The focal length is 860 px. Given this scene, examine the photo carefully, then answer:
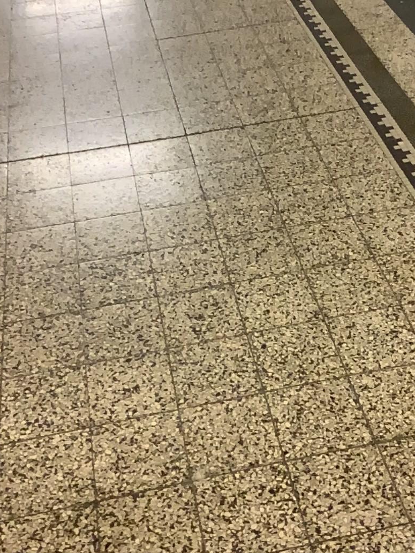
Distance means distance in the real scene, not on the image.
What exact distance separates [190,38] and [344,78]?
0.73 meters

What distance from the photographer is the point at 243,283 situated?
230 centimetres

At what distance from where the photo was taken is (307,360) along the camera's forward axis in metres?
2.07

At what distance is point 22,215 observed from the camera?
2629 millimetres

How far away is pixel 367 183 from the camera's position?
2.62 m

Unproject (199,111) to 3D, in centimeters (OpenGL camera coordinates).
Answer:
(-3, 59, -304)

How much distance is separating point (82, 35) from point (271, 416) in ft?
7.38

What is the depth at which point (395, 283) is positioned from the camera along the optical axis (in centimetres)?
225

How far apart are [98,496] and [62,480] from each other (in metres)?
0.09

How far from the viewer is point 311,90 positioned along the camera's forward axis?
122 inches

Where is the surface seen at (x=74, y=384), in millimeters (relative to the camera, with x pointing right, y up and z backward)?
(-316, -256, -2075)

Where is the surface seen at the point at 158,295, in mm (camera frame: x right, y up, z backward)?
(-129, -51, -2296)

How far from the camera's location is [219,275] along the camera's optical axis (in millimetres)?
2336

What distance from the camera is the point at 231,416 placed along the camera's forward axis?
1957 mm

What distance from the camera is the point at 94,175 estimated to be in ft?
9.08
